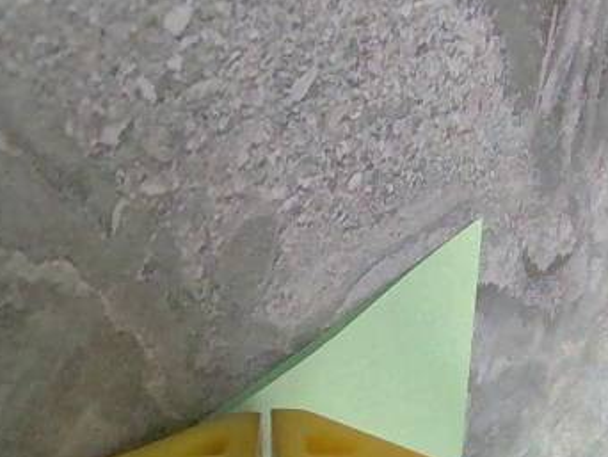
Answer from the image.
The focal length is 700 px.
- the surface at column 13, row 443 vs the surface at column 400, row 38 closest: the surface at column 13, row 443
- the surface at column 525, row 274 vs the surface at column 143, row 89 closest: the surface at column 143, row 89
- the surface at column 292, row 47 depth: 85 mm
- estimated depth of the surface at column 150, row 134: 71 mm
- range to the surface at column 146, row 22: 66 mm
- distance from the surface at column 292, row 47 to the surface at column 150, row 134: 24 mm
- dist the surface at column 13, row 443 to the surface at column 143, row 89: 37 mm
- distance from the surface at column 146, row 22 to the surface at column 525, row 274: 133 mm
